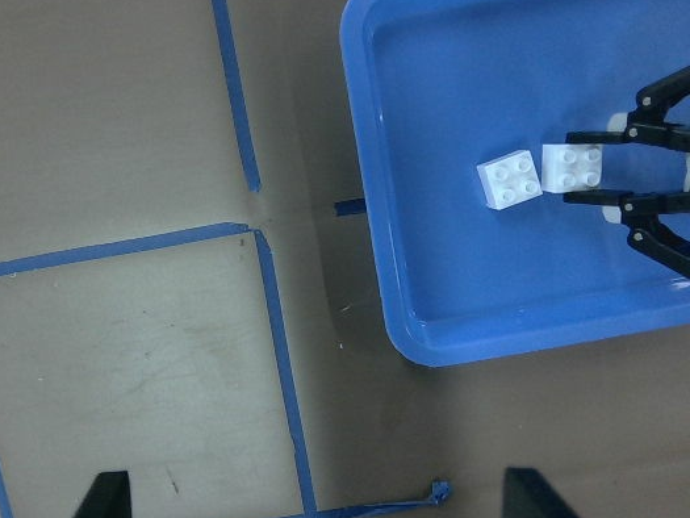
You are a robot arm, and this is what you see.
<question>How much does the wrist need to advance for the fingertips to be even with the small white block at 507,176?</question>
<answer>about 26.6 centimetres</answer>
<question>From the wrist camera, does the small white block at 507,176 show up left or right of the gripper?</question>
<answer>right</answer>
<question>How far must I push the gripper forward so the fingertips line up with the large shallow blue plastic tray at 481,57?</question>
<answer>about 28.0 centimetres</answer>
<question>Which way should the end effector shift to line up with the large shallow blue plastic tray, left or right?</question>
<answer>right</answer>
<question>Gripper-frame vertical error to the small white block at 507,176?</question>
<answer>8.3 centimetres up</answer>
